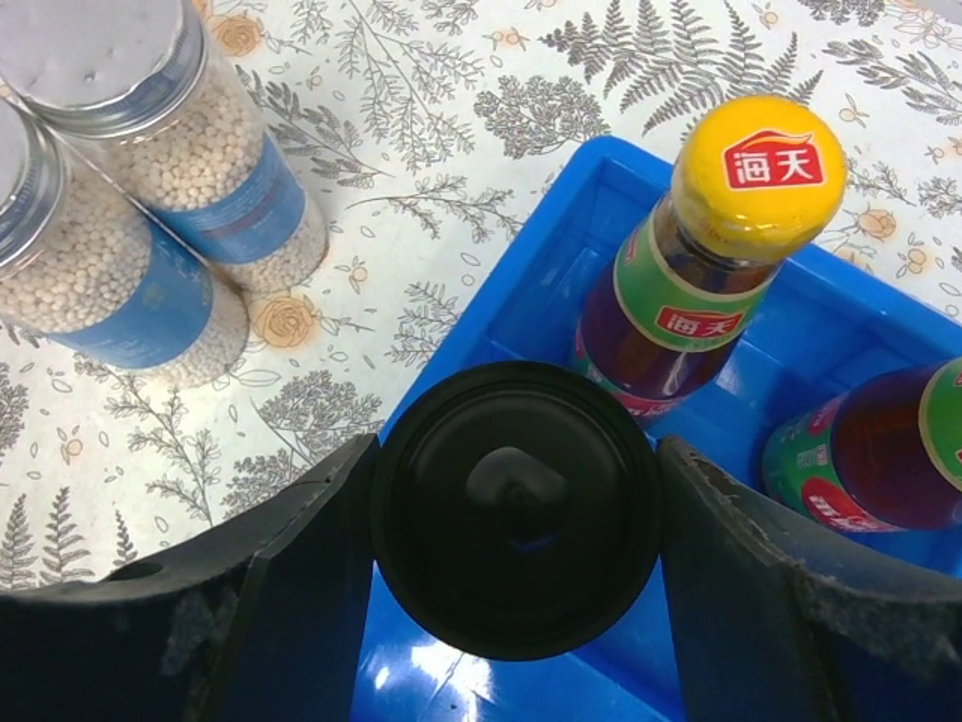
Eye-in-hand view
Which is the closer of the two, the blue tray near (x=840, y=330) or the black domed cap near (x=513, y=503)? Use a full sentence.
Comparing the blue tray near (x=840, y=330) with the black domed cap near (x=513, y=503), the nearer to the camera is the black domed cap.
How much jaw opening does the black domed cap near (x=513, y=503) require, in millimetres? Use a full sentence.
For the black domed cap near (x=513, y=503), the width is 57 millimetres.
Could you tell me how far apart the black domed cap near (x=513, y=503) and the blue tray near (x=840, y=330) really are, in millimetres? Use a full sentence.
The 3D distance between the black domed cap near (x=513, y=503) and the blue tray near (x=840, y=330) comes to 193 millimetres.
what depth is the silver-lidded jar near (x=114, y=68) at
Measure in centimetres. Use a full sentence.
From the lens, the silver-lidded jar near (x=114, y=68) is about 18.6 centimetres away.
